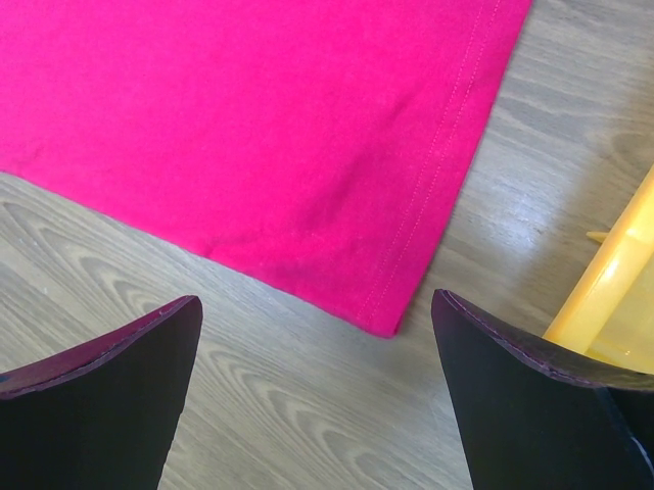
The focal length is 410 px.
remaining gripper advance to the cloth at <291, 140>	0.12 metres
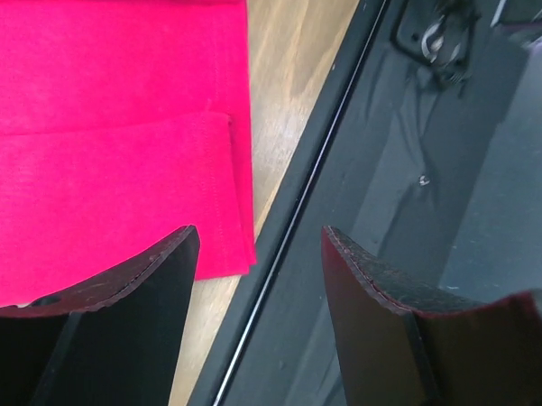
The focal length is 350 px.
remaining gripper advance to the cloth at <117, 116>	0.09 metres
